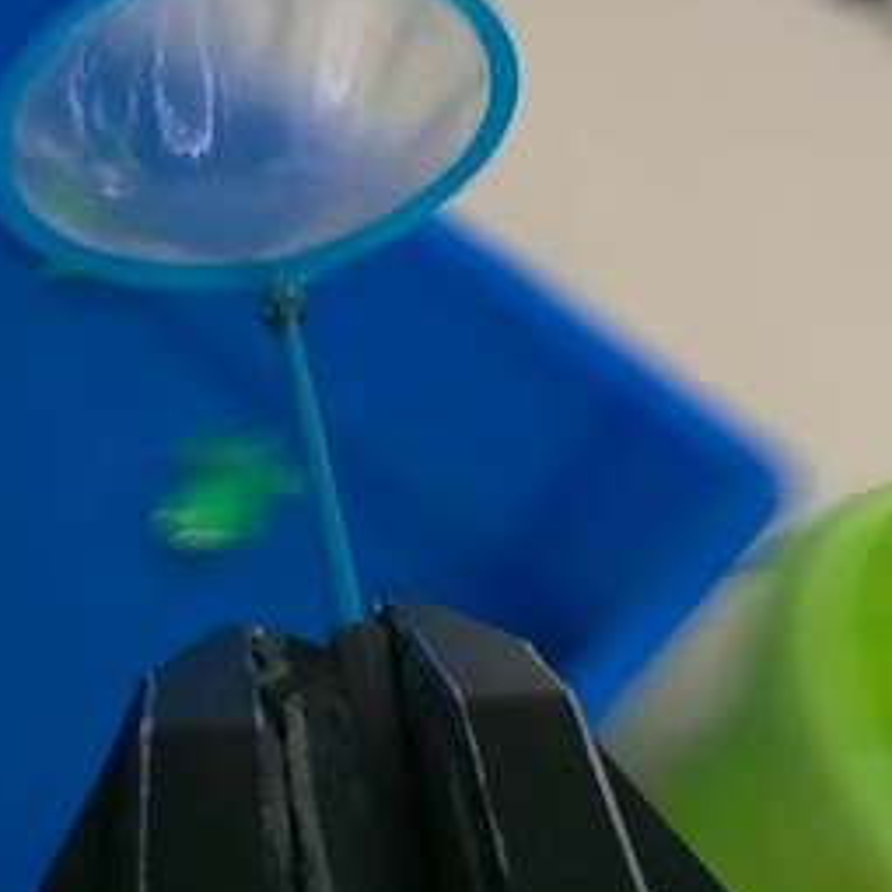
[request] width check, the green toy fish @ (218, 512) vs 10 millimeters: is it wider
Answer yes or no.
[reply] Yes.
